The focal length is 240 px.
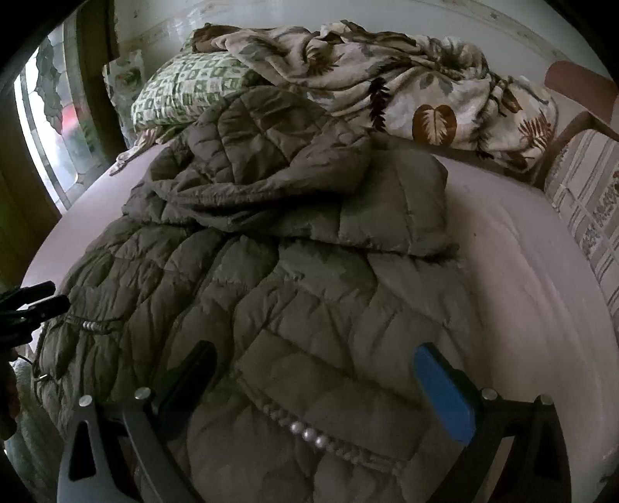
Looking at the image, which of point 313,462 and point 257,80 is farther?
point 257,80

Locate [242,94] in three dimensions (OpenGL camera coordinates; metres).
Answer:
(-0.094, 0.231, -0.238)

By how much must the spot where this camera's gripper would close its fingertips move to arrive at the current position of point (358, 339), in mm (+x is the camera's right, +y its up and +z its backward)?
(31, -13, -37)

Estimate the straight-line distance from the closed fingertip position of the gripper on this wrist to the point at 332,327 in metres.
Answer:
0.046

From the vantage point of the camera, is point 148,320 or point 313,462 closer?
point 313,462

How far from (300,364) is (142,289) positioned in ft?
0.577

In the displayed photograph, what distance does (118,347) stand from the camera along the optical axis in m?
0.156

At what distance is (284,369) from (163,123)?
79.0 cm

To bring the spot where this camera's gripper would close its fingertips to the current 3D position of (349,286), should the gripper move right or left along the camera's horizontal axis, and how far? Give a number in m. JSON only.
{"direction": "right", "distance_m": 0.027}

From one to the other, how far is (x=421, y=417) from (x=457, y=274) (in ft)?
0.464

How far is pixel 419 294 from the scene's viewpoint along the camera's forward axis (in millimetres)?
186

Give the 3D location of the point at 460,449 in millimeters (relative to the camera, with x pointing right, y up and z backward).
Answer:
(103, -124, -107)

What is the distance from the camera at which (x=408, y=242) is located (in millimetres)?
217

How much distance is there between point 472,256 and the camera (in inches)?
10.61

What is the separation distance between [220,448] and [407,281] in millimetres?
198

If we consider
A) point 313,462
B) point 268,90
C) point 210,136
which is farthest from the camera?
point 268,90

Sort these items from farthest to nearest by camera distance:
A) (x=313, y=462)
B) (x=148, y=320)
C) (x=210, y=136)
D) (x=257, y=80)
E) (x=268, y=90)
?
(x=257, y=80)
(x=268, y=90)
(x=210, y=136)
(x=148, y=320)
(x=313, y=462)

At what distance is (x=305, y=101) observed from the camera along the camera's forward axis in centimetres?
26.3

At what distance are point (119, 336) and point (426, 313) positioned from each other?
273 mm

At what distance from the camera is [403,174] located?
0.256 meters

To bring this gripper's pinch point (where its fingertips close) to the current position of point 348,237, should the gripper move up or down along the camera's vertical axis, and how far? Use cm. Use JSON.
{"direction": "up", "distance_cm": 6.8}

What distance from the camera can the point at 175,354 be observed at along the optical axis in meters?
0.158

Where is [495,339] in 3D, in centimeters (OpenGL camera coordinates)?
(19.5, -7.3, -19.4)

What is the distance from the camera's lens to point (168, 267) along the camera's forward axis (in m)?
0.217

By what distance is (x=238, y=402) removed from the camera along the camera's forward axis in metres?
0.140

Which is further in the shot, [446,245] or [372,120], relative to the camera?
[372,120]

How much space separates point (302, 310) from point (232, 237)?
0.413ft
